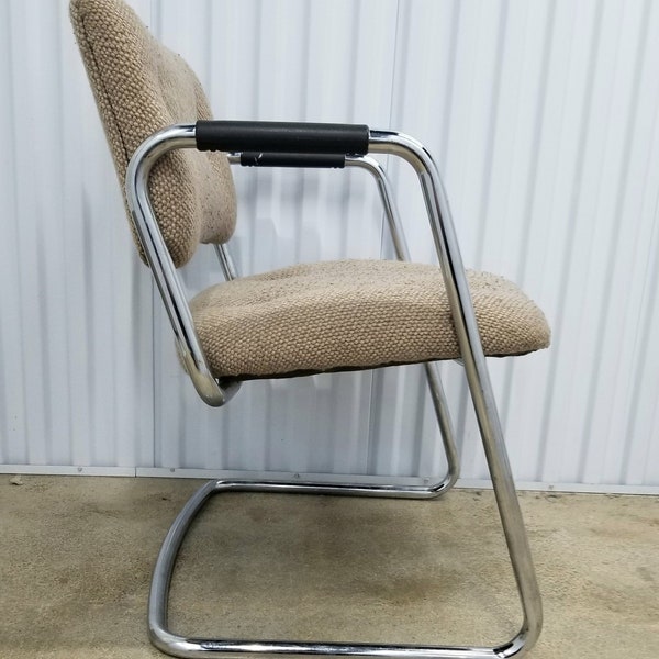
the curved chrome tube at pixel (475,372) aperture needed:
0.03 m.
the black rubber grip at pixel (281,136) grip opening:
0.03 m.
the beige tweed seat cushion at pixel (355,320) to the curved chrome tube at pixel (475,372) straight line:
0.17 m.
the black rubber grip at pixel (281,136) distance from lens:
1.15 m.
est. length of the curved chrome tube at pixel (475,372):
0.66 m.
